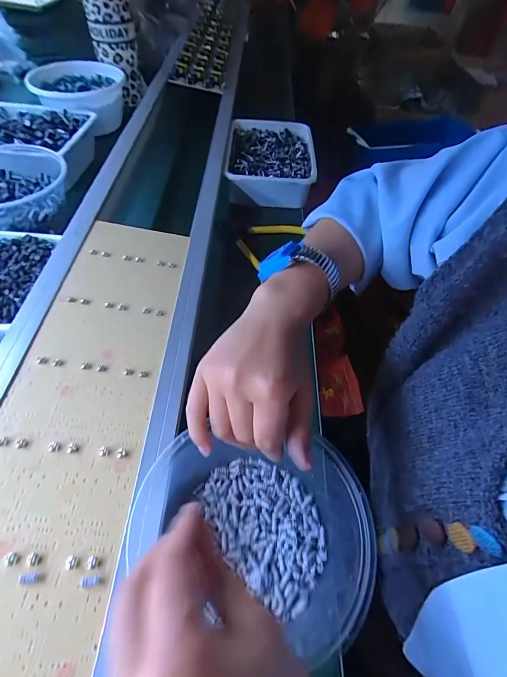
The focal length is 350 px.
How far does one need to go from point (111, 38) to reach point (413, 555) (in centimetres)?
92.7

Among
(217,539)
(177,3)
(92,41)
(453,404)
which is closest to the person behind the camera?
(453,404)

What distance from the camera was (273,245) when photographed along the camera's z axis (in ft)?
1.74

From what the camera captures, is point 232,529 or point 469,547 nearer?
point 469,547

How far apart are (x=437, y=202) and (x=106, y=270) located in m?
0.31

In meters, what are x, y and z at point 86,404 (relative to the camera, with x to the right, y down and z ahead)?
(-0.131, 0.051, 0.276)

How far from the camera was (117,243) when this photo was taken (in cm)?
38.2

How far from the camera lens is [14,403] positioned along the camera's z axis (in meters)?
0.26

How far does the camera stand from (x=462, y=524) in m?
0.19

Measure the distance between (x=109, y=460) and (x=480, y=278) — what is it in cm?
27.5

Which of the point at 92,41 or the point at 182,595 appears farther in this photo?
the point at 92,41

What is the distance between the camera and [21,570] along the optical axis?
20.8cm

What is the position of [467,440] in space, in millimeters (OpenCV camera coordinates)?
(126, 60, 208)

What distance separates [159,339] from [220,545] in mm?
176

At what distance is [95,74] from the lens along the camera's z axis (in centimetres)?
69.9

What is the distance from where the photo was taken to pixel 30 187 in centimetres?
47.6

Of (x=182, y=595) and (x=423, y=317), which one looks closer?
(x=182, y=595)

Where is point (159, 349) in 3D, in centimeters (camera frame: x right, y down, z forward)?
(-8.5, 1.0, 31.7)

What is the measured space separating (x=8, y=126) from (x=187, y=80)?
354 millimetres

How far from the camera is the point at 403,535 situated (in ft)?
0.78

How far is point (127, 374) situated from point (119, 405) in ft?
0.09

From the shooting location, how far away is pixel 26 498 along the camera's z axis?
231mm

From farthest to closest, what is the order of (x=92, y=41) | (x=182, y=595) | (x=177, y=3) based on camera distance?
(x=177, y=3) → (x=92, y=41) → (x=182, y=595)
